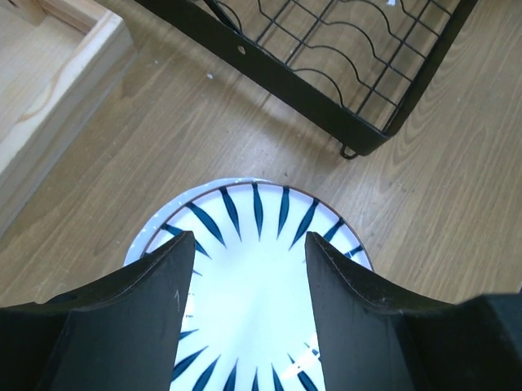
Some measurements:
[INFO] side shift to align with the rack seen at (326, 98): 60 mm right
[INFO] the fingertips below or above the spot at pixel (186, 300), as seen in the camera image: above
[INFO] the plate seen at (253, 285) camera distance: 268 mm
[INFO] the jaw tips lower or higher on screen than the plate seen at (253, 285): higher
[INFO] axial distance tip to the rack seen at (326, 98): 157 mm
